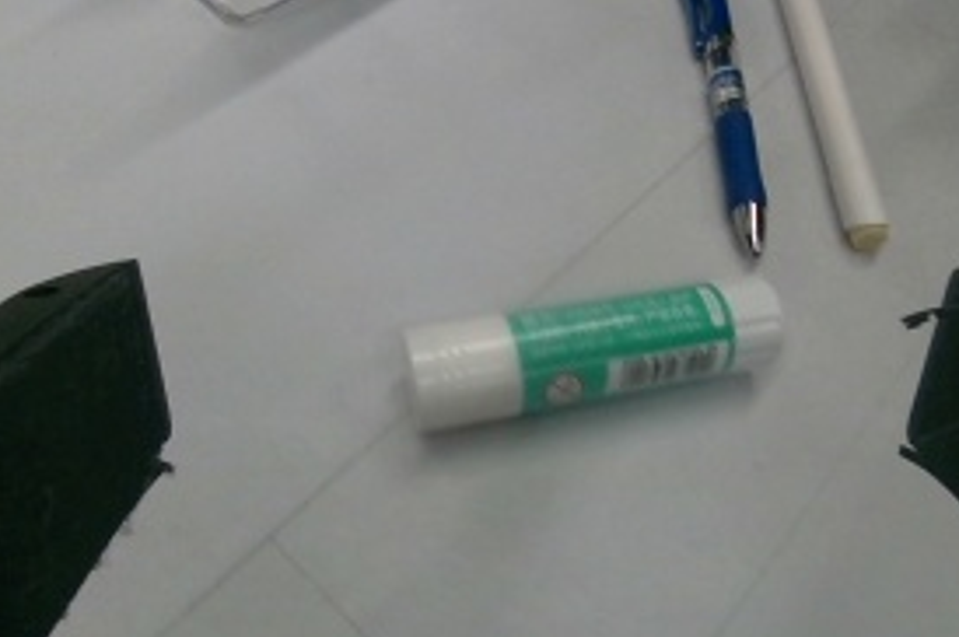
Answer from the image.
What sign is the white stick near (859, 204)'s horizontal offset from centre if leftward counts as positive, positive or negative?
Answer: negative
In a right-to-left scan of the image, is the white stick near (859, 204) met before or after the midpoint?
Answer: before
